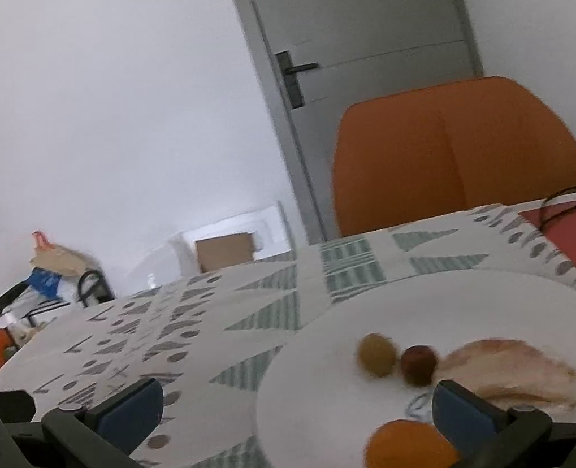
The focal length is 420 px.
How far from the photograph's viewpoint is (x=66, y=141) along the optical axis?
173.2 cm

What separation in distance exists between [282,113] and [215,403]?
1.478 metres

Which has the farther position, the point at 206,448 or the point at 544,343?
the point at 206,448

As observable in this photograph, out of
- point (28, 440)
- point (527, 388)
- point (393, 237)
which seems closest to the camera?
point (28, 440)

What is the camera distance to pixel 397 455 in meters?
0.156

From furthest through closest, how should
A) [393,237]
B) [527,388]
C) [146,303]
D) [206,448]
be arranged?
[146,303] > [393,237] > [206,448] > [527,388]

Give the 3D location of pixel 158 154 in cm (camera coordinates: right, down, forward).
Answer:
(-55.0, -34.9, 172.8)

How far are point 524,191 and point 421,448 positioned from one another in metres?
0.666

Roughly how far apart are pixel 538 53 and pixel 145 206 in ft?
5.370

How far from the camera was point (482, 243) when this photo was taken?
393mm

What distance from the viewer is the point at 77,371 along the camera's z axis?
0.391m

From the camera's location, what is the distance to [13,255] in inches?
75.74

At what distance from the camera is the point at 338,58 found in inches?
61.16

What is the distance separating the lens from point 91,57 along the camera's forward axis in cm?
160.9

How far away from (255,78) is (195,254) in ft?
2.573

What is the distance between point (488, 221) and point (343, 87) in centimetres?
127.5

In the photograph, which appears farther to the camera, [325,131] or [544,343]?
[325,131]

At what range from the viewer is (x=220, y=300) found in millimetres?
452

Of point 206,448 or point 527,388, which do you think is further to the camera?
point 206,448

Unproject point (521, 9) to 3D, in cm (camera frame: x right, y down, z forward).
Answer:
(70.6, -72.1, 102.7)

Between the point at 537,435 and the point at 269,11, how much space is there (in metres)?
1.725

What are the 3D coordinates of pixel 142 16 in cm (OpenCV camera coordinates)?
(-61.3, -93.8, 154.6)

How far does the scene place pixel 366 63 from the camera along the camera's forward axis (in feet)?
5.085
